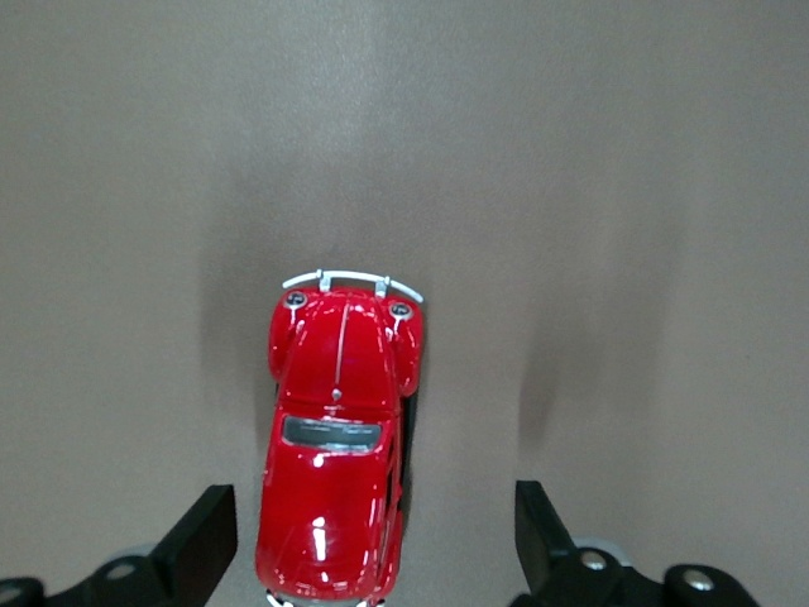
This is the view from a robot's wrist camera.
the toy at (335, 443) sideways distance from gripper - left by 0.9 cm
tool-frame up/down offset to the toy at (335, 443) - up by 2.9 cm
